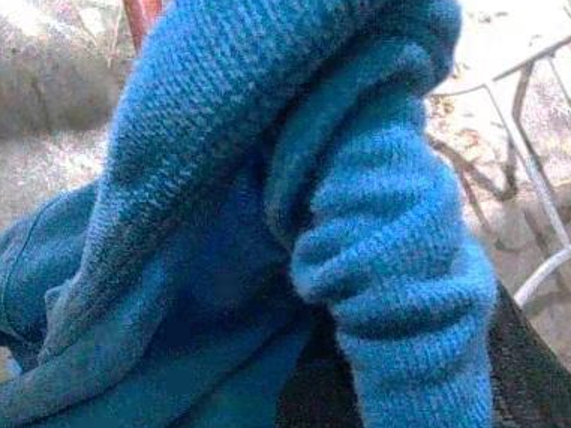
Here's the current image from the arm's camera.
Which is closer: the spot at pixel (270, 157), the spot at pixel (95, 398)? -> spot at pixel (270, 157)
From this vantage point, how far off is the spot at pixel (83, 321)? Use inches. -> 3.6
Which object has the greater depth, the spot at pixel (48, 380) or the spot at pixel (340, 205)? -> spot at pixel (48, 380)
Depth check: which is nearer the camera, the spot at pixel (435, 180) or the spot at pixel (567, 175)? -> spot at pixel (435, 180)
